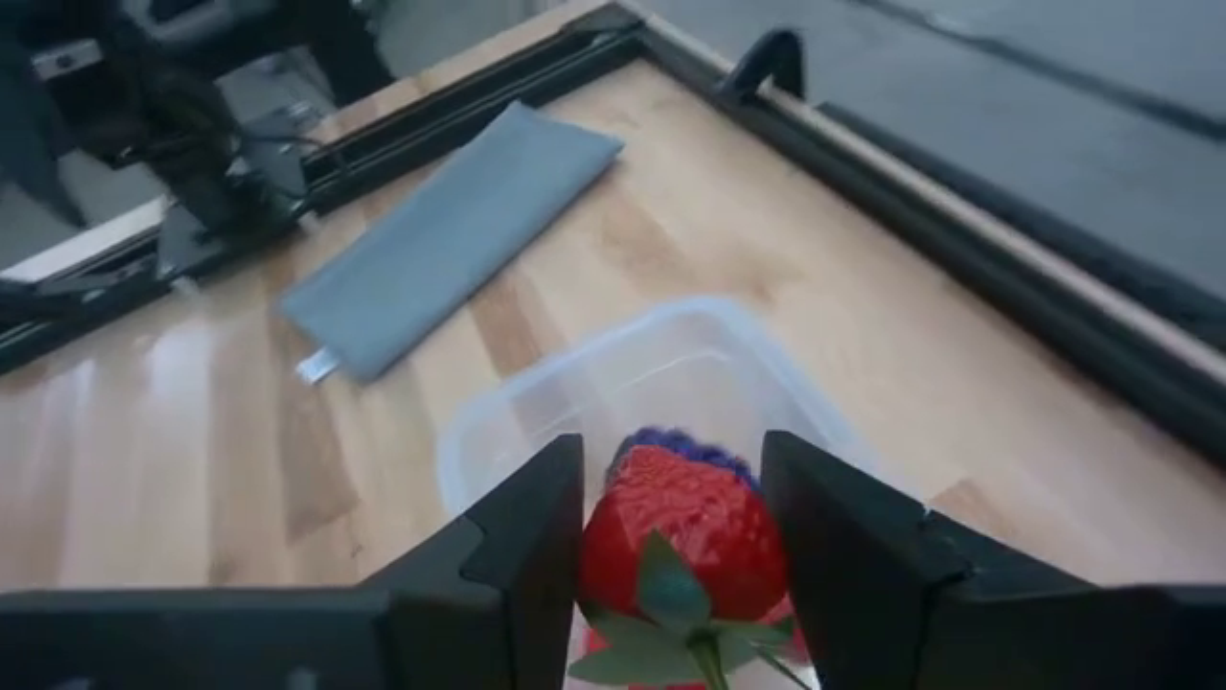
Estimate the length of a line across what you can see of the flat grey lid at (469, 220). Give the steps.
Real size: about 23.4 cm
Edge pixels: (319, 347), (579, 129)
Size in the image = sqrt((579 - 319)^2 + (347 - 129)^2) = 339 px
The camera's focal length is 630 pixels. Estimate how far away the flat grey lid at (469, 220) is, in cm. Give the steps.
Depth = focal length * real size / size in the image = 630 * 23.4 / 339 = 43.5 cm
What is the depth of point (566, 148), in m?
0.448
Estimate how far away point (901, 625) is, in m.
0.063
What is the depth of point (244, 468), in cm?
35.8
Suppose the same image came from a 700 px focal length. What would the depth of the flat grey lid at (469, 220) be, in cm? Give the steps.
Depth = focal length * real size / size in the image = 700 * 23.4 / 339 = 48.3 cm
